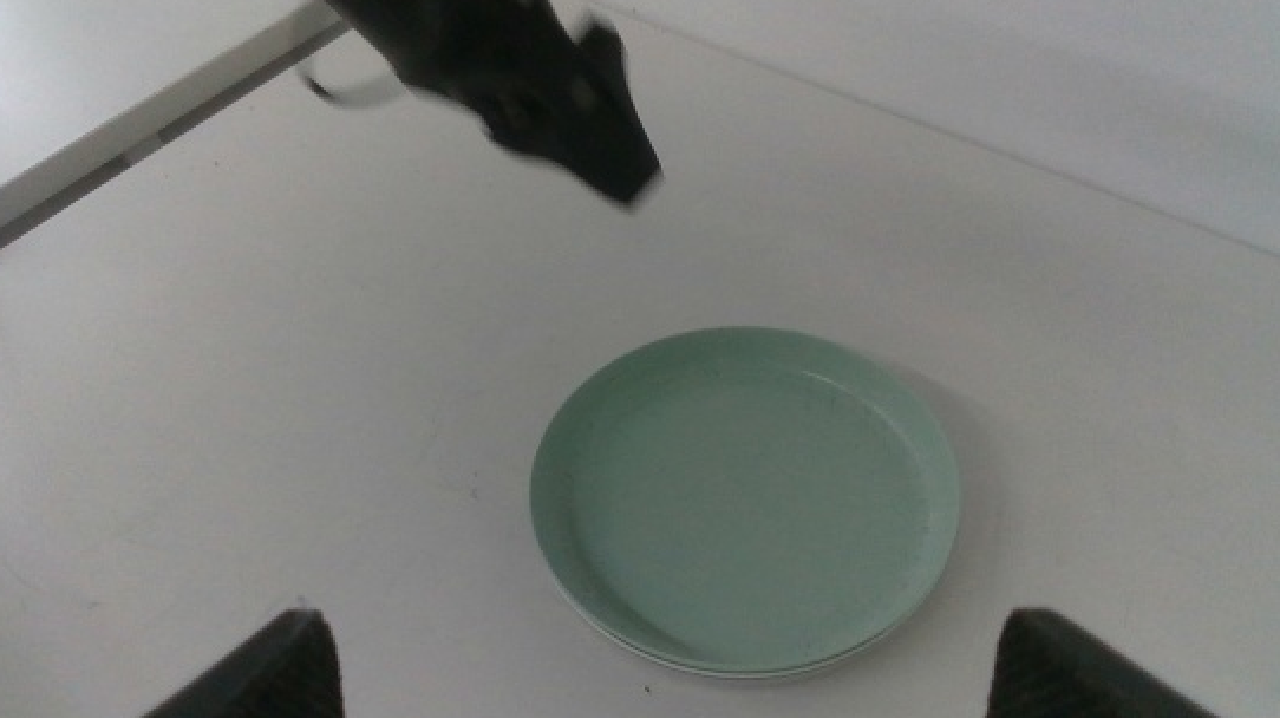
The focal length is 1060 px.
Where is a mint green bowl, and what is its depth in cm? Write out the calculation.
Pixel: (747, 482)
Edges: (532, 503), (957, 503)
Apparent span = 957 - 532 = 425 px
Physical span ~ 18.7 cm
Depth = focal length * physical span / apparent span = 1060 * 18.7 / 425 = 46.6 cm
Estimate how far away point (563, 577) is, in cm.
45.3
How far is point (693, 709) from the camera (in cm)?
42.7
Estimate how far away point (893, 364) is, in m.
0.541
